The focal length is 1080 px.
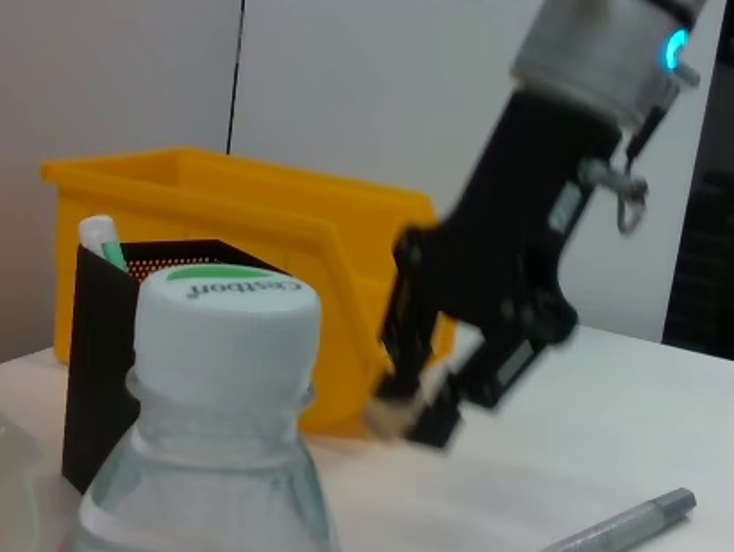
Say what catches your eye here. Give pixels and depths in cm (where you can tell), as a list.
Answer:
- green-tipped stick [100,242]: 47.6 cm
- eraser [402,418]: 48.3 cm
- pen holder [129,333]

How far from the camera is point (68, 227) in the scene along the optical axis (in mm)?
614

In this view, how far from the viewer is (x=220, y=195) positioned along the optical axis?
0.713 meters

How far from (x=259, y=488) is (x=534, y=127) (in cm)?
27.3

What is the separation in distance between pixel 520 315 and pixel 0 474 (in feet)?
0.673

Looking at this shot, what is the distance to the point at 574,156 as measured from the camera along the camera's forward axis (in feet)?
1.403

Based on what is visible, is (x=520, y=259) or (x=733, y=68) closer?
(x=520, y=259)

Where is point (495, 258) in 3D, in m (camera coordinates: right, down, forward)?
(0.053, -0.007, 0.443)

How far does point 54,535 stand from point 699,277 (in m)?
1.471

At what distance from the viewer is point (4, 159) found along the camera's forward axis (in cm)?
67.9

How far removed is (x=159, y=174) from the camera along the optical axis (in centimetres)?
69.7

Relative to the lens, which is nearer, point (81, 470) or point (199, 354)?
point (199, 354)

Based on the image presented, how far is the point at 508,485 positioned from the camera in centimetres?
55.5

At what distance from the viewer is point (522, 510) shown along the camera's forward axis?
1.735 ft

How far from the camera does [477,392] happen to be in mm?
463

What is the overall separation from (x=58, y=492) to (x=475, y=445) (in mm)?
224

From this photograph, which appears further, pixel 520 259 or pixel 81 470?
pixel 81 470

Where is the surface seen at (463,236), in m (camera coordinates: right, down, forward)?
(0.040, -0.016, 0.449)
